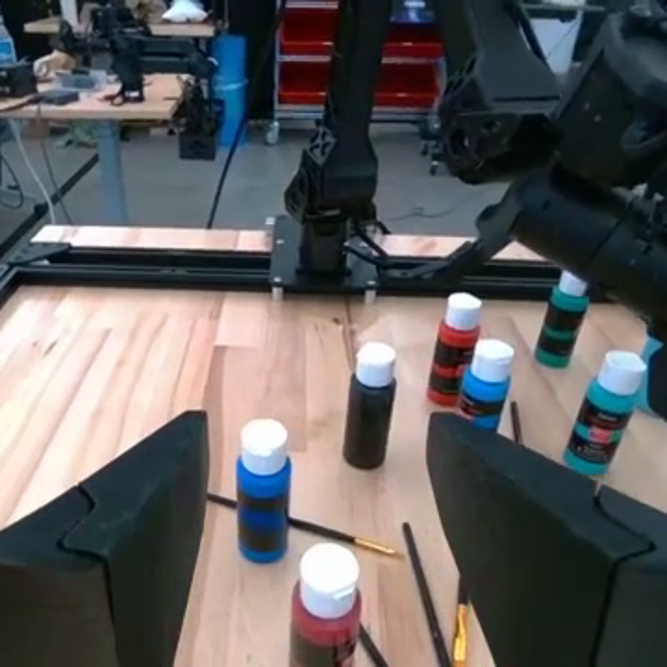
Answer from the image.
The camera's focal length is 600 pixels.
[request] A sideways reach starts at the teal bottle @ column 562, row 330 and ends at the white cap @ column 330, row 571. Which image direction is that, right or left?
[reply] left
[request] From the camera's view, is the claim 'the teal bottle @ column 562, row 330 is not right of the white cap @ column 330, row 571' mistaken?
[reply] yes
[request] Suppose a sound pulse were emitted from the camera. Which would it hit later, the teal bottle @ column 562, row 330 or the white cap @ column 330, row 571?
[reply] the teal bottle
